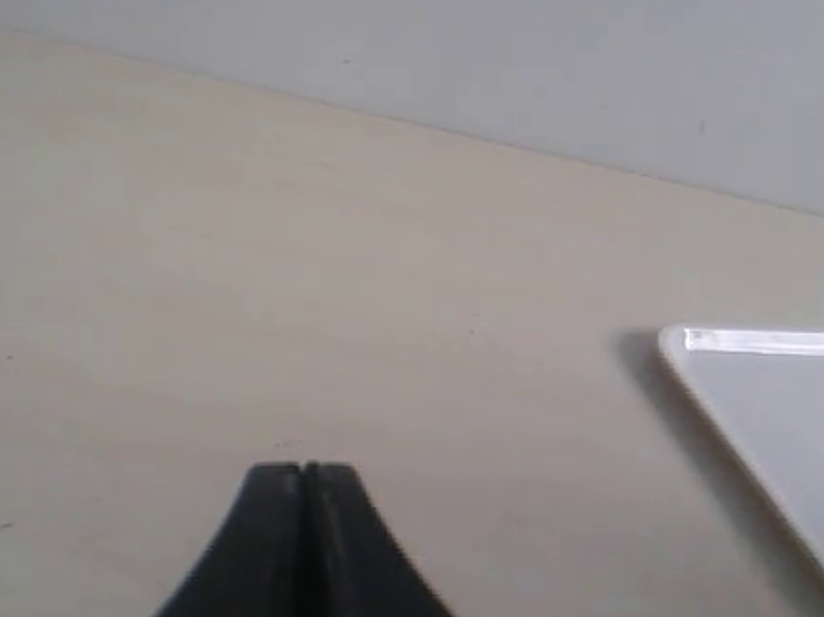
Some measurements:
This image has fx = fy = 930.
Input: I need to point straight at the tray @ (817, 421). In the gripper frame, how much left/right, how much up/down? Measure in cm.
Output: right: 25.0 centimetres and down: 15.2 centimetres
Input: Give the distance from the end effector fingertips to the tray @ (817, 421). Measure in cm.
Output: 42.3 centimetres
